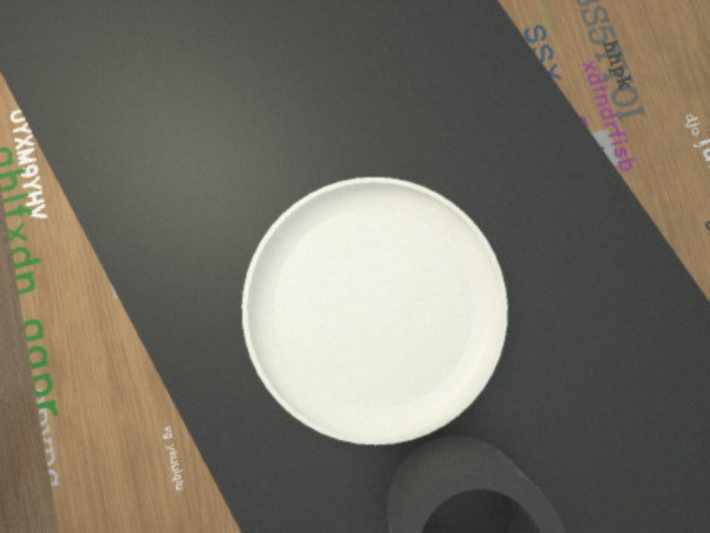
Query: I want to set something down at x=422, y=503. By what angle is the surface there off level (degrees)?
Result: 0°
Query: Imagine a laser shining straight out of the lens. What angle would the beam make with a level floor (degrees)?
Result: 84°
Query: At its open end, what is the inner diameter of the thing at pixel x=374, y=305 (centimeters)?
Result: 18 cm
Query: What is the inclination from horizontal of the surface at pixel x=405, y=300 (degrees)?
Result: 0°
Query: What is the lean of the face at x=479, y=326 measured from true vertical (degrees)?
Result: 69°
